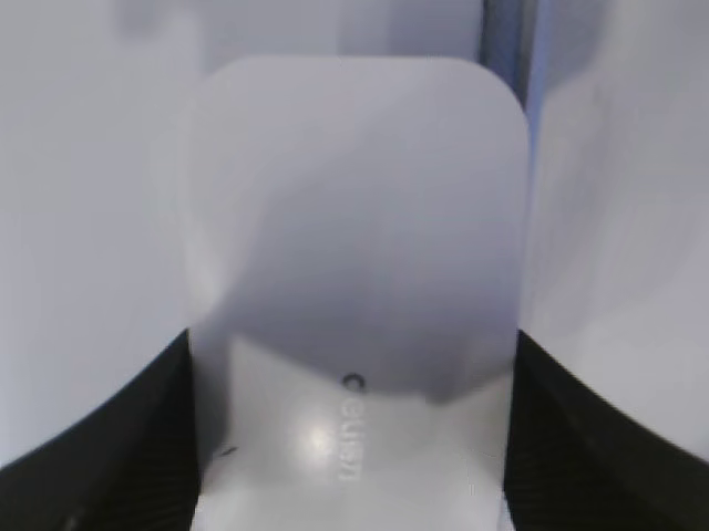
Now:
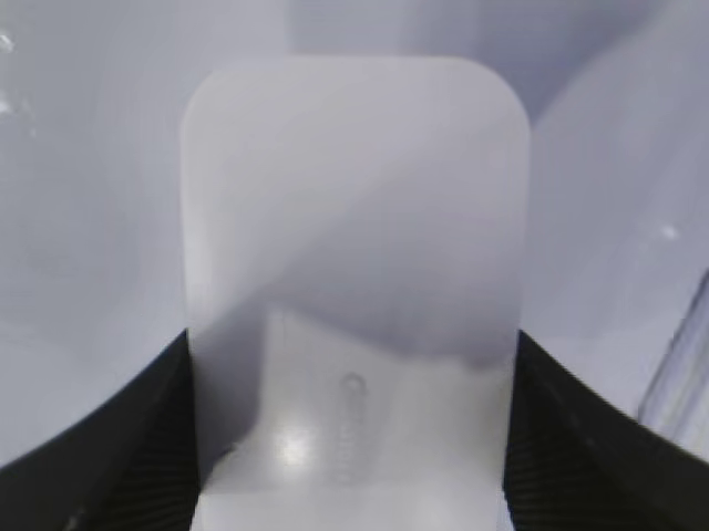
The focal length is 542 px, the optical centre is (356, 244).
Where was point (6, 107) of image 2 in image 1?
out of view
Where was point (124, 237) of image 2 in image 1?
out of view
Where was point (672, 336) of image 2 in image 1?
out of view
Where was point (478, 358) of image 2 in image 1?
moved
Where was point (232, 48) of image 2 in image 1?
out of view
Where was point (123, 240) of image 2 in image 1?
out of view
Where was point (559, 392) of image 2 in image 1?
on the gripper
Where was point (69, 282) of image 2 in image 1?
out of view
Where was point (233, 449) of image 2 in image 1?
moved
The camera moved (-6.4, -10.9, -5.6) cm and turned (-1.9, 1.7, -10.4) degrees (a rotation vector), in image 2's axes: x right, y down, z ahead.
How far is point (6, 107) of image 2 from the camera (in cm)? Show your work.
In image 1: out of view, so can't triangulate
Depth by eye ≈ 16.7 cm
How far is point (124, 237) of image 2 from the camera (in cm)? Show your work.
In image 1: out of view, so can't triangulate
Depth by eye ≈ 18.2 cm
